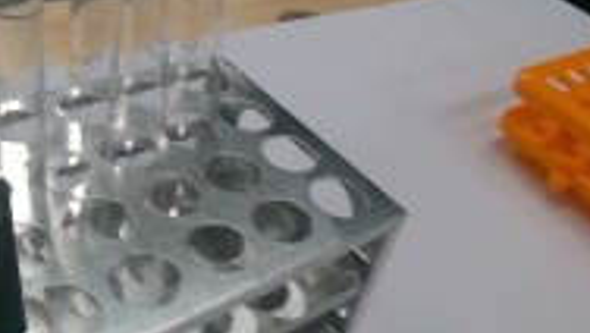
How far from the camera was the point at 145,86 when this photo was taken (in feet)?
0.773

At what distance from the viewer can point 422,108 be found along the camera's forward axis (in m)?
0.416

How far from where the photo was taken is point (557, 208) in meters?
0.366

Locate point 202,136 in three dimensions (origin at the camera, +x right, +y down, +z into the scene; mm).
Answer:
(-30, -10, 221)

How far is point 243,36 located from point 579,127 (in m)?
0.206

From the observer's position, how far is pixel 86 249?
0.174m

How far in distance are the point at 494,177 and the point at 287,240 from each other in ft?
0.698

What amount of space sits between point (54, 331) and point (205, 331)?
0.053 m

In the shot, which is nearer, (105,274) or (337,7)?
(105,274)

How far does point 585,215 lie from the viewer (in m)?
0.367

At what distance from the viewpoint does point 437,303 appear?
0.293 meters

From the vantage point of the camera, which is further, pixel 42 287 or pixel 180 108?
pixel 180 108

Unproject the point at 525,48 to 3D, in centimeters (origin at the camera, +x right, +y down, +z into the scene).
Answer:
(17.2, -8.8, 51.6)

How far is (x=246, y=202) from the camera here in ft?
0.659

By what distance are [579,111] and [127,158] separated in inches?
9.80

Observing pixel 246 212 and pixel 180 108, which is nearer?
pixel 246 212

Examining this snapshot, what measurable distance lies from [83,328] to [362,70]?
0.311 metres

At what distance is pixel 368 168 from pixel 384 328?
0.343ft

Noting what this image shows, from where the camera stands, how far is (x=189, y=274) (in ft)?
0.575

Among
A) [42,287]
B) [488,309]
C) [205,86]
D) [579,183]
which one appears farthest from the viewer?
[579,183]

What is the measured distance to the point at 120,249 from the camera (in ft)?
0.578

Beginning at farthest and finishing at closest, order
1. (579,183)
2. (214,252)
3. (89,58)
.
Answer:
(579,183), (89,58), (214,252)

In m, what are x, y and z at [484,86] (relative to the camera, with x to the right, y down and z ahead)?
(0.126, -0.053, 0.458)
